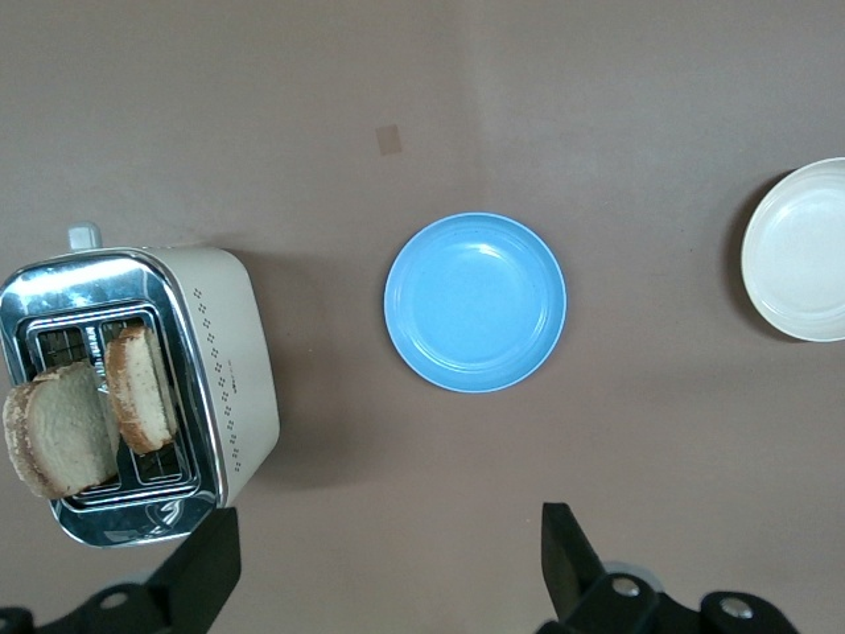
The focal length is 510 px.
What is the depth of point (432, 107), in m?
0.552
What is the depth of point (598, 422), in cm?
60.5
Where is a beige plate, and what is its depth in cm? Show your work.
Location: (800, 251)
Opposite edges: (792, 172), (792, 337)
Size in pixels = 337 − 172 = 165 px
True size ≈ 18.1 cm
Depth = focal length × true size ÷ size in pixels = 510 × 18.1 ÷ 165 = 55.9 cm
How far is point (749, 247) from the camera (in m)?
0.562
